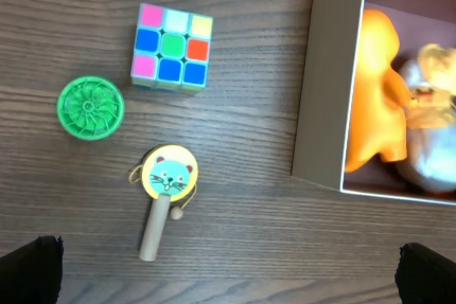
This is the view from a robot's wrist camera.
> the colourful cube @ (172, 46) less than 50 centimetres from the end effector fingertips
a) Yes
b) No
a
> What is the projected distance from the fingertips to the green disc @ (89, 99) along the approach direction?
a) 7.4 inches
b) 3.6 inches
a
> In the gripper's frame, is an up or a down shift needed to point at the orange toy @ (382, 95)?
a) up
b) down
b
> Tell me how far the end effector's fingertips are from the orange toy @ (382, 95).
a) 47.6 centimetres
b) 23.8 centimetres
b
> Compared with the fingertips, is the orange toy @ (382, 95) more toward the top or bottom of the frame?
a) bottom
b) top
b
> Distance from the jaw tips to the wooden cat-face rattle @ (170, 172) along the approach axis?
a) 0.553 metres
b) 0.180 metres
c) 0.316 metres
b
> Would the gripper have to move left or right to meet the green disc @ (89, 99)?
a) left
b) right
a
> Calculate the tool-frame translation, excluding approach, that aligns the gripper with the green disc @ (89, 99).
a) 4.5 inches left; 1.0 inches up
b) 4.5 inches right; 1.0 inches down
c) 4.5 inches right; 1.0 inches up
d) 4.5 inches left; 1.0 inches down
d
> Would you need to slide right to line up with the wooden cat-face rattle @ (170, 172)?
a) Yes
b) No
b
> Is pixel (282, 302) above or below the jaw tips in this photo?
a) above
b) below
b
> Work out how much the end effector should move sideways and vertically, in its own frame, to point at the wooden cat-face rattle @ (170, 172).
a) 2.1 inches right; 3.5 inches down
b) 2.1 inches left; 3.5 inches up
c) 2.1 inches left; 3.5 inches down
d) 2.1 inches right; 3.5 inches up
c
